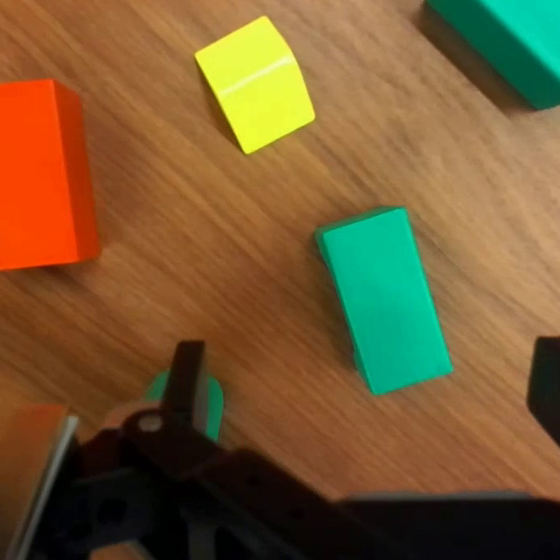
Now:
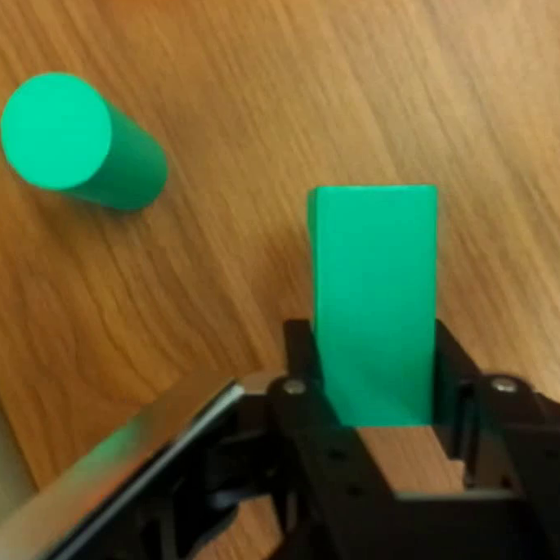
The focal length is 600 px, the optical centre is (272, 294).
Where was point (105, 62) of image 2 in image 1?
[108, 345]
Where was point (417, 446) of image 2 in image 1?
hidden
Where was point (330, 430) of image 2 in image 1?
on the gripper
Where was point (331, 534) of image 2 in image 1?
on the gripper
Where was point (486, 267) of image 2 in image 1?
[496, 378]
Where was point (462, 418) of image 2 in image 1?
on the gripper
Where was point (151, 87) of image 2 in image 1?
[157, 350]
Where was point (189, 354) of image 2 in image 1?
hidden
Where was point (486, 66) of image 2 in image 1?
[428, 220]
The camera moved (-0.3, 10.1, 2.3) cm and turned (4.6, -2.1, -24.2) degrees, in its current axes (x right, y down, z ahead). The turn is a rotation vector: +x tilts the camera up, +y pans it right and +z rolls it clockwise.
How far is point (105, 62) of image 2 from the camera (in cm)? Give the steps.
Same point in image 1: (108, 345)
Lens distortion: small
With the camera's turn undone = (108, 345) rotated by (-4.6, 2.1, 24.2) degrees = (114, 325)
Shift in y = 325 − 62 = 263 px
Pixels from centre = 325 − 294 = 31 px
Depth = (focal length × move down − pixels from centre × move ahead) ÷ shift = (600 × 10.1 − 31 × 2.3) ÷ 263 = (6060 − 71.3) ÷ 263 = 5988.7 ÷ 263 = 22.8 cm
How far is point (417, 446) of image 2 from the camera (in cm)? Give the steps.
Same point in image 1: hidden, so can't triangulate
Depth ≈ 22.2 cm
